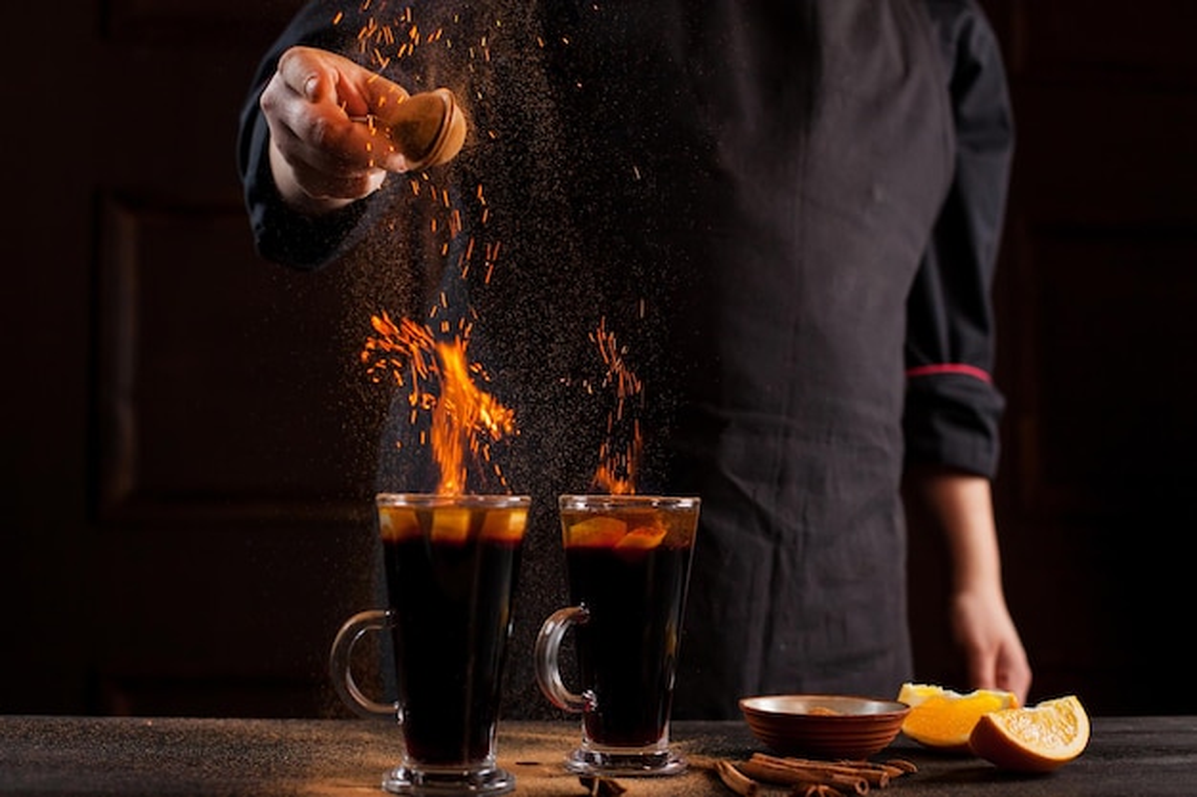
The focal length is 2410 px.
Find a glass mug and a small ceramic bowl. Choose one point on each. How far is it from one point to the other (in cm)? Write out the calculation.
Glass mug: pixel (622, 627), depth ≈ 129.7 cm
Small ceramic bowl: pixel (825, 723), depth ≈ 129.3 cm
Gap in the image plane ≈ 12.0 cm
Depth gap = 129.7 - 129.3 = 0.4 cm
Total distance = √(gap in the image plane² + depth gap²) = √(12.0² + 0.4²) = 12.0 cm
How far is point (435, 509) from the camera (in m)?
1.234
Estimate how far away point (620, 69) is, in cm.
168.4
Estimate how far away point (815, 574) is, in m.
1.715
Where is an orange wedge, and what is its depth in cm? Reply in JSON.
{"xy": [1033, 736], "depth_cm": 127.9}
